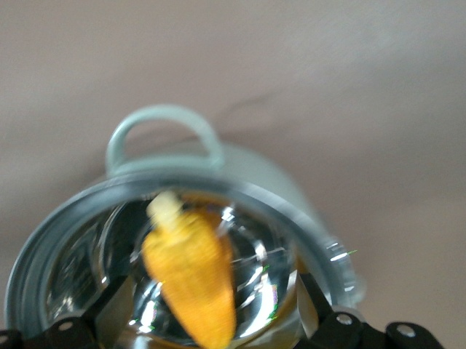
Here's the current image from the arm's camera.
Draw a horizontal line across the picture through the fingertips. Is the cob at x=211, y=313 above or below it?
below
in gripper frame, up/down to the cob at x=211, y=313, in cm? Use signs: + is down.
4.5
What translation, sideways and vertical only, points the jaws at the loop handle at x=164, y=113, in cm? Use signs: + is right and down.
-6.0, -10.9
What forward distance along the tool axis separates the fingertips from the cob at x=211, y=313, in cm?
3.5
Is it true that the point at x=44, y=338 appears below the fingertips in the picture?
yes
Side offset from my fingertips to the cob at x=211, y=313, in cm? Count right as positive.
-0.6
